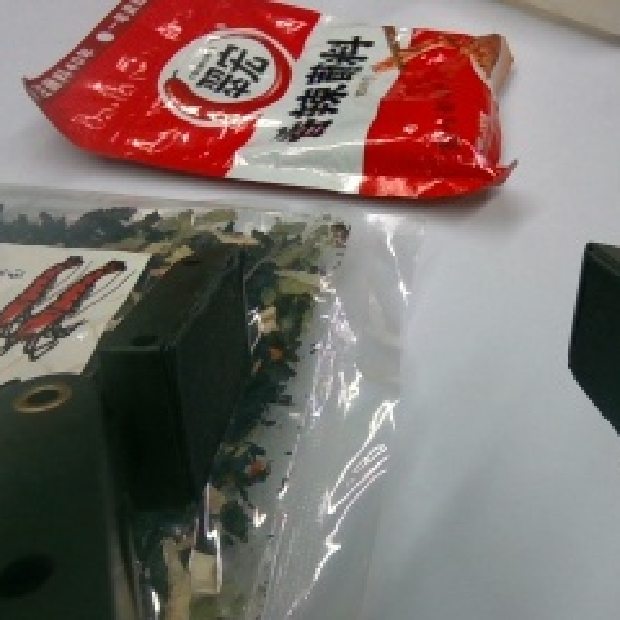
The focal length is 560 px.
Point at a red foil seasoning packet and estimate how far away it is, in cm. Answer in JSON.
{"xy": [233, 89], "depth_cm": 28.1}
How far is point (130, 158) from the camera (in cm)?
24.2
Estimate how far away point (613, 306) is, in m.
0.095
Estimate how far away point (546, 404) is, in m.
0.178
